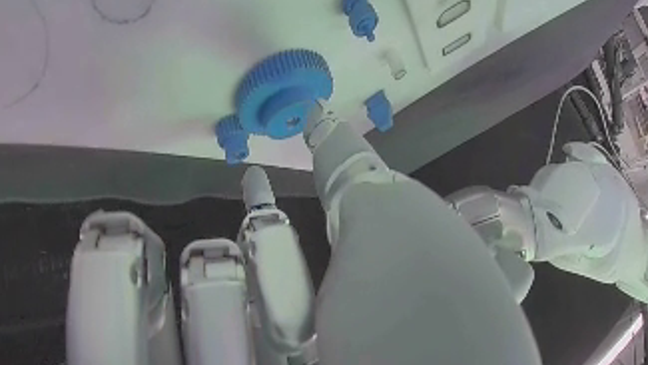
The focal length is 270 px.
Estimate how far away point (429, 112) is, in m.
0.32
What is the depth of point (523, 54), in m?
0.25
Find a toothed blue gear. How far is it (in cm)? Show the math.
Location: (274, 100)
Endpoints: (248, 129), (320, 57)
Size in the image = √((320 − 248)² + (129 − 57)²) = 102 px
Physical size ≈ 5.6 cm
Depth = focal length × physical size ÷ size in the image = 270 × 5.6 ÷ 102 = 14.8 cm
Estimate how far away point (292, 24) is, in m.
0.12
